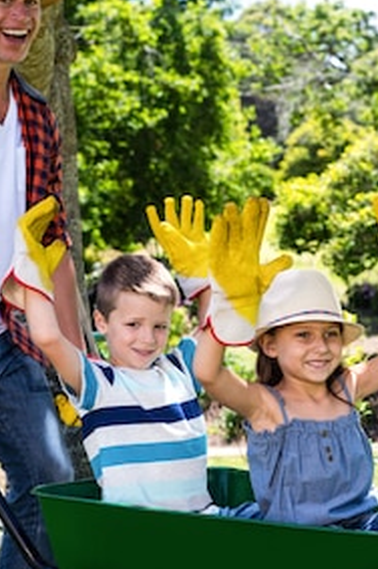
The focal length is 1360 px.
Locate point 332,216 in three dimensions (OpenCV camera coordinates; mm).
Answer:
(1070, -508, 10093)

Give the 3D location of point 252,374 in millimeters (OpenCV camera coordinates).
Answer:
(420, 600, 8978)

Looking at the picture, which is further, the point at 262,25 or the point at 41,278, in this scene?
the point at 262,25

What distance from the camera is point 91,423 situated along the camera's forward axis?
2.84m

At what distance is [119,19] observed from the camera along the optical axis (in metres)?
13.0

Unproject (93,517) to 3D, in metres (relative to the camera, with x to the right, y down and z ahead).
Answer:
(-0.18, 0.44, 2.53)

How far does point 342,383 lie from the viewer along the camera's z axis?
2.82m

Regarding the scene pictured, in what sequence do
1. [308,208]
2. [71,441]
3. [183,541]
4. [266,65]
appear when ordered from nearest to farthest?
[183,541], [71,441], [308,208], [266,65]

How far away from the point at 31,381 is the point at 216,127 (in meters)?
10.7

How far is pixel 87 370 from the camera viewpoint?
2.81 m

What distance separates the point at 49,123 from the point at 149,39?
32.2 ft

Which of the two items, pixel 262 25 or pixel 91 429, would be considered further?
pixel 262 25

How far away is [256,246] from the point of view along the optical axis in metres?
2.56

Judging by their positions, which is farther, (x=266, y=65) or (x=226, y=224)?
(x=266, y=65)

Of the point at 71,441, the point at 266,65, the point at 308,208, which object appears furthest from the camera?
the point at 266,65

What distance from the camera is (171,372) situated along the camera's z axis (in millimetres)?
2944

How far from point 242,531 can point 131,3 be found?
37.0 ft

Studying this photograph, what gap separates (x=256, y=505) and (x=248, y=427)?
175mm

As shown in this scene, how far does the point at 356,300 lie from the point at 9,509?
11357mm

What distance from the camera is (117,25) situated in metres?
13.0

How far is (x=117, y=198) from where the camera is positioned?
13178 millimetres

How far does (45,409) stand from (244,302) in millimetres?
865

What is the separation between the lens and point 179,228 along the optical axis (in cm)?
278
